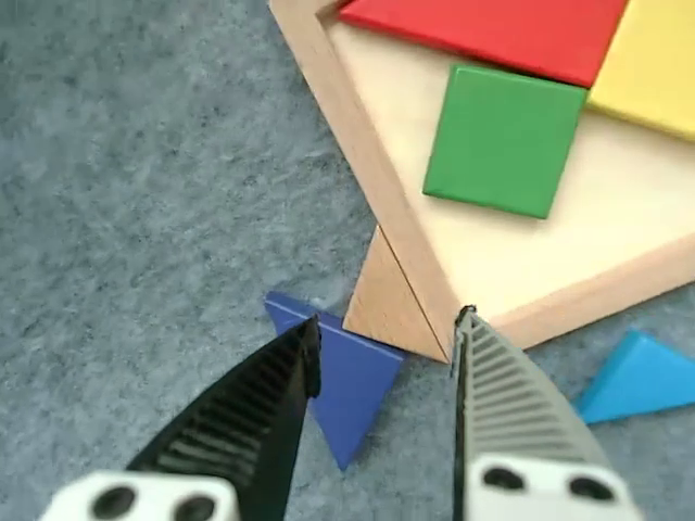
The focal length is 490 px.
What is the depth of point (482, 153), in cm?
13.2
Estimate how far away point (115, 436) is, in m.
0.18
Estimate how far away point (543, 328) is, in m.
0.14
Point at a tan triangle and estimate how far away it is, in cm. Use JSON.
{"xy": [384, 314], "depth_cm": 14.8}
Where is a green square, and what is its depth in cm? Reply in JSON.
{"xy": [505, 130], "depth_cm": 13.0}
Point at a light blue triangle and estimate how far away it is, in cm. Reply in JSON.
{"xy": [645, 377], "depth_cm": 14.3}
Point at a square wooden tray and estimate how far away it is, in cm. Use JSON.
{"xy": [614, 246], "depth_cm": 14.3}
